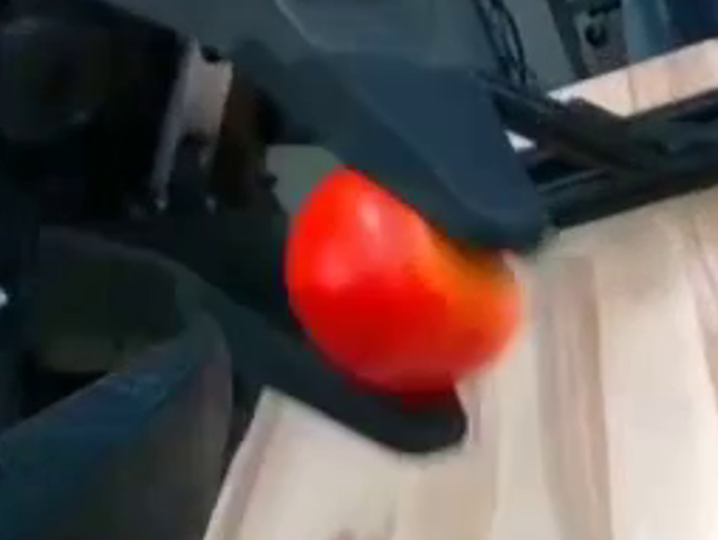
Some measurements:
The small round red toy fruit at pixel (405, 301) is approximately 0.030m in width.
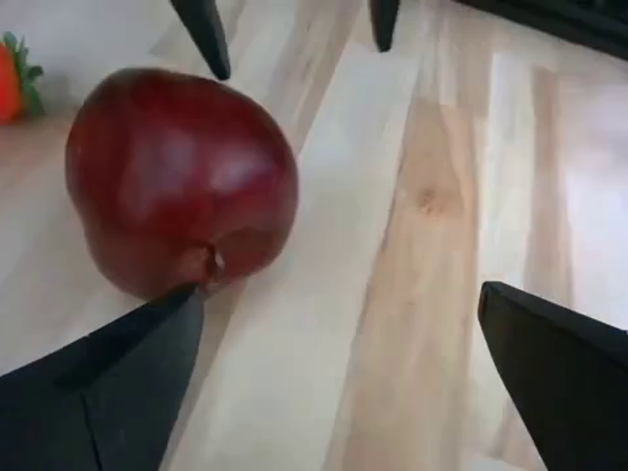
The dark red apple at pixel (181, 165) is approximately 0.062m in width.
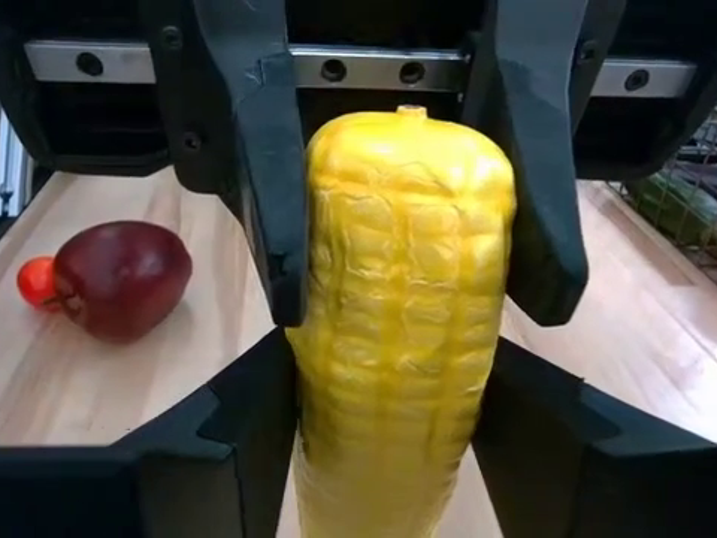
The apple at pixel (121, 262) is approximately 0.075m in width.
